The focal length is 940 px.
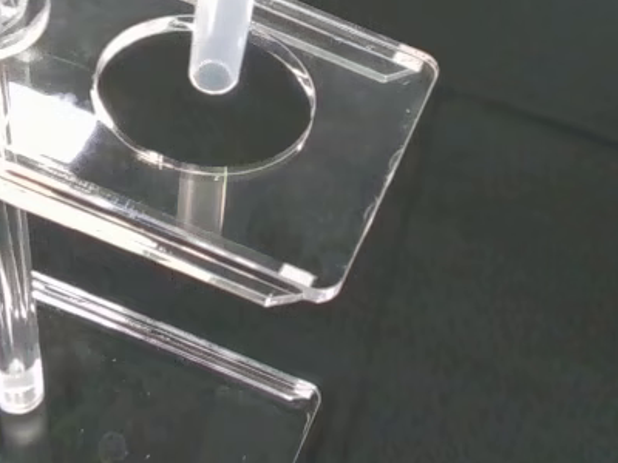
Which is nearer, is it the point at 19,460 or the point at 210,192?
the point at 210,192

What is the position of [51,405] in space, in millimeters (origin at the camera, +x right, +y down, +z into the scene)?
(-91, 62, 348)

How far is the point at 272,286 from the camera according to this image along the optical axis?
176 millimetres

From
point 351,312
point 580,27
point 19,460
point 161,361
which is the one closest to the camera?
point 19,460

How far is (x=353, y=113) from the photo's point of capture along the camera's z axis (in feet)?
0.67

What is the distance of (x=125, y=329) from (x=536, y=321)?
0.572ft

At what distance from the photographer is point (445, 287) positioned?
1.351 ft

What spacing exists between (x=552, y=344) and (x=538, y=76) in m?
0.17

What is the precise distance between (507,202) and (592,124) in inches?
3.31

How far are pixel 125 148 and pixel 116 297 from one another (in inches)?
7.95

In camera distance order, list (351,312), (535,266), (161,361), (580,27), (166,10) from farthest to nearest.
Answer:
1. (580,27)
2. (535,266)
3. (351,312)
4. (161,361)
5. (166,10)

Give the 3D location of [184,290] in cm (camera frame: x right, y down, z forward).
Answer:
(-5.0, 2.4, 38.7)

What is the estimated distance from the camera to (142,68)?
20.0cm

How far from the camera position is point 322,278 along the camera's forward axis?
0.17 m

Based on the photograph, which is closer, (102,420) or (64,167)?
(64,167)

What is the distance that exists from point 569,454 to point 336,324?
107 mm

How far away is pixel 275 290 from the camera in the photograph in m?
0.18

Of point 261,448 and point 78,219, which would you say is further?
point 261,448

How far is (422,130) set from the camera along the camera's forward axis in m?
0.47

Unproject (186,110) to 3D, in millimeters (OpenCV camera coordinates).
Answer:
(-25, -25, 195)

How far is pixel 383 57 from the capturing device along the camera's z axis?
0.709 ft

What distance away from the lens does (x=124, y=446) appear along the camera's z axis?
343 millimetres

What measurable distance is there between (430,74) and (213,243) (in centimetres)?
7.0
